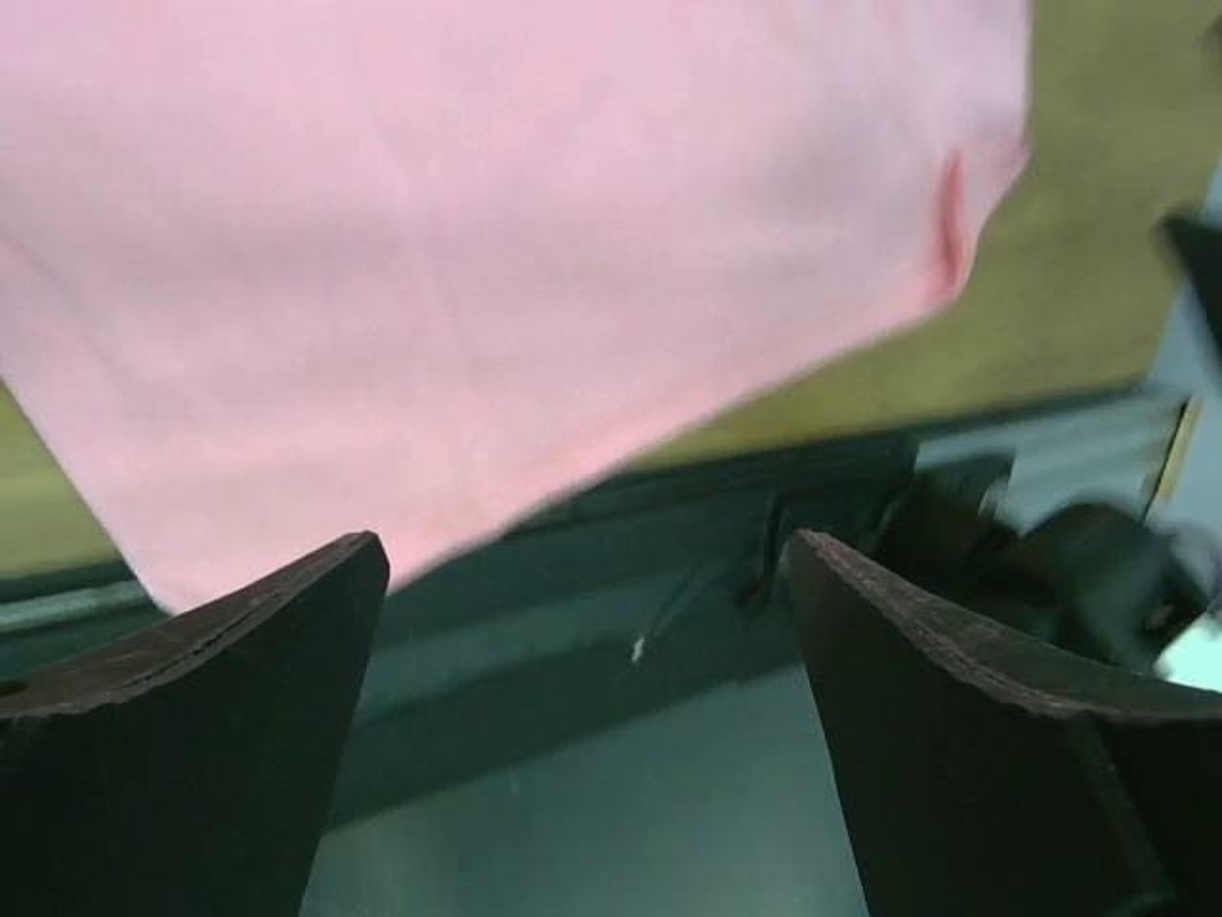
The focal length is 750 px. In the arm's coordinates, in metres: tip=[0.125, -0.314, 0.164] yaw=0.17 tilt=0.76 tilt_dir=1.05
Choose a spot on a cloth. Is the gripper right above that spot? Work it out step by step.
Cloth: at (384, 266)
Spot straight below the gripper: (385, 397)
Offset right in the picture: about 0.004 m
Offset up in the picture: about 0.047 m
Picture right, in the arm's axes = (cos(yaw), sin(yaw)) = (cos(0.17), sin(0.17)) = (0.986, 0.169)
Picture up, in the arm's axes = (-sin(yaw), cos(yaw)) = (-0.169, 0.986)
Move = offset right * picture right + offset up * picture up = 0.004 * (0.986, 0.169) + 0.047 * (-0.169, 0.986) = (-0.004, 0.047) m
New position = tip + move = (0.125, -0.314) + (-0.004, 0.047) = (0.121, -0.267) m
Distance to move = sqrt((-0.004)^2 + 0.047^2) = 0.047 m
Lined up (within 0.02 m)? 0.047 >= 0.02, so no
